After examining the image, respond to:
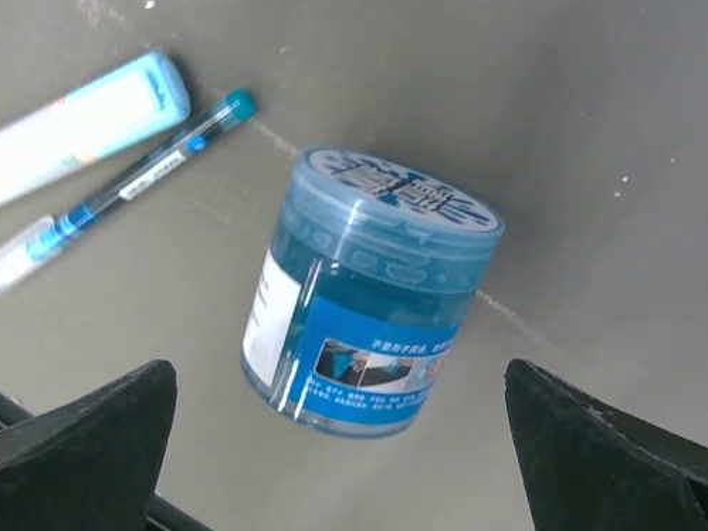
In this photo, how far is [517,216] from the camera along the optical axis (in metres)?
0.194

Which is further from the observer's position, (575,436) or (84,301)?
(84,301)

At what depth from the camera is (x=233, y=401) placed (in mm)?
240

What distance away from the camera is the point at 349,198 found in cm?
14.1

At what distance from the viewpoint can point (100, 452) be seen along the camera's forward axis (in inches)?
4.00

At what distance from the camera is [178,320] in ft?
0.755

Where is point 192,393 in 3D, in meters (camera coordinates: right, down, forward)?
(-0.071, 0.057, 0.242)

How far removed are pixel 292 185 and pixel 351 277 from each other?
0.105 feet

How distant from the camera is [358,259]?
0.143 metres

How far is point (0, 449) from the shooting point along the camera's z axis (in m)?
0.084

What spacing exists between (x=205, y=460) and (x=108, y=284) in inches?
3.64

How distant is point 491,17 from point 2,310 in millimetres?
230

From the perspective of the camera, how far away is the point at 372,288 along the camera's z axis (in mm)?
145

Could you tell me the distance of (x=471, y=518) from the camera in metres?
0.242

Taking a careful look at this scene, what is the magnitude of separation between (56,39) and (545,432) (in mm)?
204

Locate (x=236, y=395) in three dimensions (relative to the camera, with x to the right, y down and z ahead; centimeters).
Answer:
(-5.1, 5.7, 23.9)

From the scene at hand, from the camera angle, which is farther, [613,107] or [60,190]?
[60,190]

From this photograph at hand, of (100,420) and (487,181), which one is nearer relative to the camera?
(100,420)

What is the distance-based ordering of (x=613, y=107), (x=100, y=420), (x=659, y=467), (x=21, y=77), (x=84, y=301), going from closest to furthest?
1. (x=659, y=467)
2. (x=100, y=420)
3. (x=613, y=107)
4. (x=21, y=77)
5. (x=84, y=301)

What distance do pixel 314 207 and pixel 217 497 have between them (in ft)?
0.589

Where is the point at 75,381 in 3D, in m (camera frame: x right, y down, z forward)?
(-0.127, 0.053, 0.250)

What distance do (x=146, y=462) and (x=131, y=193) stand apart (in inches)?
4.48

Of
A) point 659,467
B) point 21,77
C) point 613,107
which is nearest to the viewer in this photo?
point 659,467
